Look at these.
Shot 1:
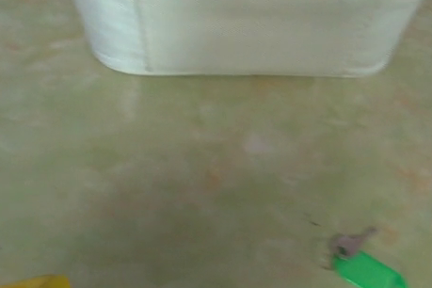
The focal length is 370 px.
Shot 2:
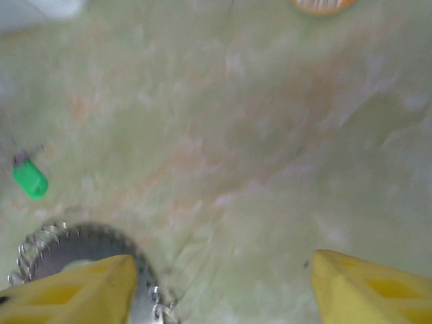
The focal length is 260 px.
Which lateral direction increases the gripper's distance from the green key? Right.
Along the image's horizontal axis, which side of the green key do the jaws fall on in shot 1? Left.
